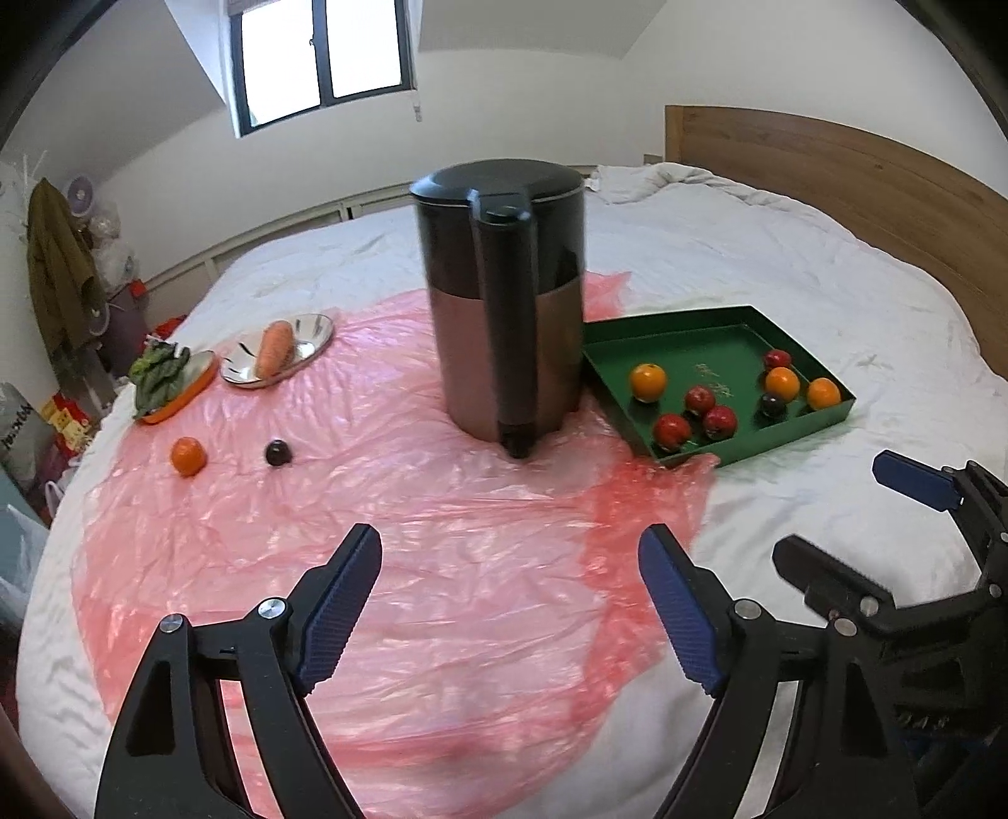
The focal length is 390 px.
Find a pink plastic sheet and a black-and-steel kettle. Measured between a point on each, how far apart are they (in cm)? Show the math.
Pink plastic sheet: at (509, 618), depth ≈ 20.4 cm
Black-and-steel kettle: at (502, 225), depth ≈ 17.1 cm
Offset in the image plane ≈ 20.8 cm
Depth offset = 20.4 - 17.1 = 3.3 cm
Distance = √(offset in the image plane² + depth offset²) = √(20.8² + 3.3²) = 21.1 cm
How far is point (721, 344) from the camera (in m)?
0.44
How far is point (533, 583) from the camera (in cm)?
22.3
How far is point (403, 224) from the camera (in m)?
1.04
